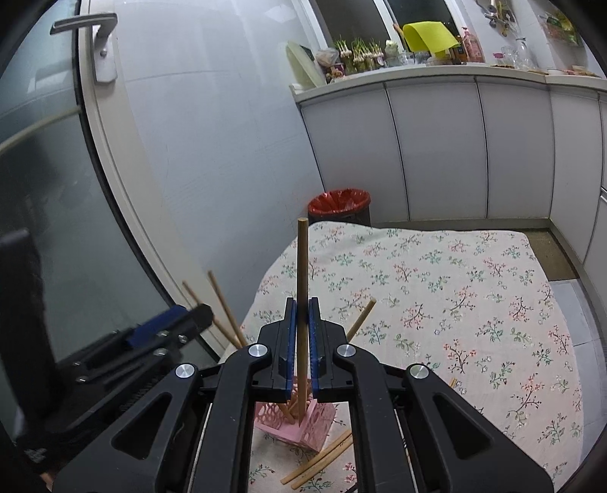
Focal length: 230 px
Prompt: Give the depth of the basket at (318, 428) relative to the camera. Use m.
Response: 0.206 meters or so.

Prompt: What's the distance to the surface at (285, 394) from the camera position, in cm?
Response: 6.6 centimeters.

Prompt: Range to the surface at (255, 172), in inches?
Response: Around 27.5 inches.

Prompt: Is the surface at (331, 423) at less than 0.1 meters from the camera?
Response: no

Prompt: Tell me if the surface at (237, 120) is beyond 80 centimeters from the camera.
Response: no

